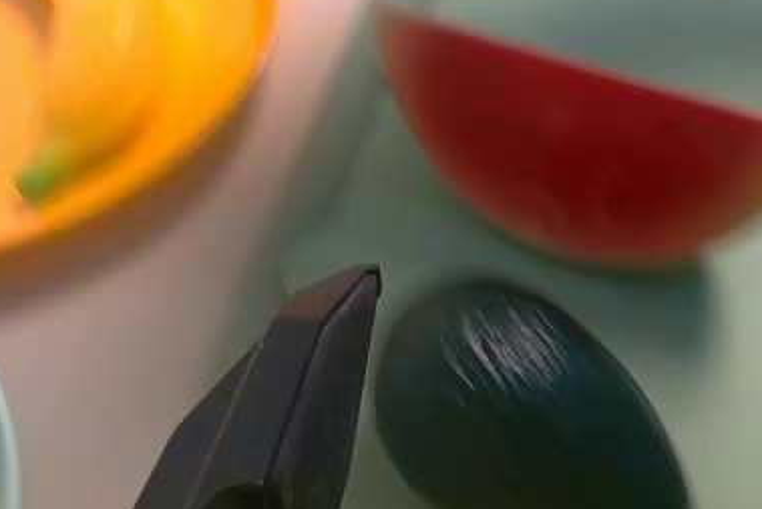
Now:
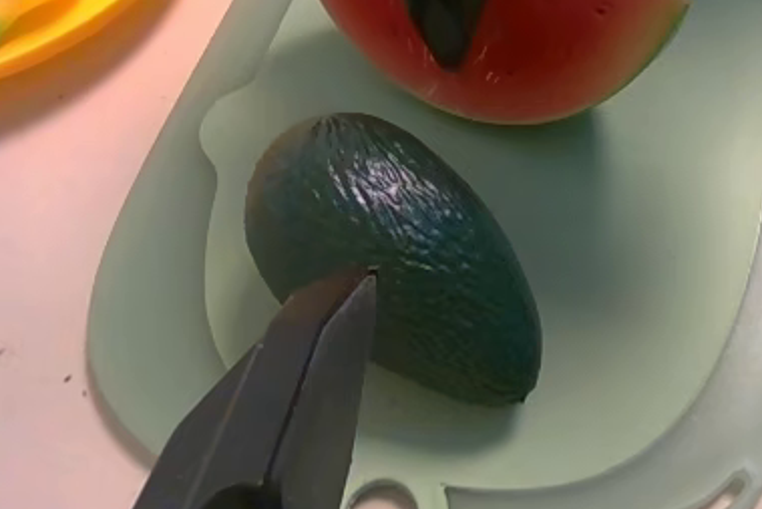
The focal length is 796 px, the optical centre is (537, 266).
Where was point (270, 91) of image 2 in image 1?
[350, 233]
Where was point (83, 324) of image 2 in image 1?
hidden
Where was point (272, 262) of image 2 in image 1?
[404, 449]
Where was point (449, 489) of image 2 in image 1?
out of view
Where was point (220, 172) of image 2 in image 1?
hidden
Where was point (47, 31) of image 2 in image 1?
[112, 173]
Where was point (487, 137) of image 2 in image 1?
[582, 278]
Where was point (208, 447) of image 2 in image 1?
on the gripper
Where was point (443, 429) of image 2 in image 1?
out of view
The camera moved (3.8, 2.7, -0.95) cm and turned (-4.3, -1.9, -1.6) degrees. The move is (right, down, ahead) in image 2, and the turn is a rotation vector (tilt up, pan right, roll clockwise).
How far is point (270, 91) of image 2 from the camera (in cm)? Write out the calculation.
In image 1: (350, 233)
Lens distortion: small
Corrected for the turn = (350, 233) rotated by (4.3, 1.9, 1.6) degrees = (378, 168)
Shift in x = 378 - 270 = 108 px
Pixels from centre = 378 - 537 = -159 px
Depth = (focal length · move right - pixels from centre · move ahead) / shift = (796 · 3.8 - (-159) · (-0.95)) / 108 = (3024.8 - 151.05) / 108 = 2873.75 / 108 = 26.6 cm
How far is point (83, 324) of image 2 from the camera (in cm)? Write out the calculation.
In image 1: hidden, so can't triangulate
Depth ≈ 22.2 cm
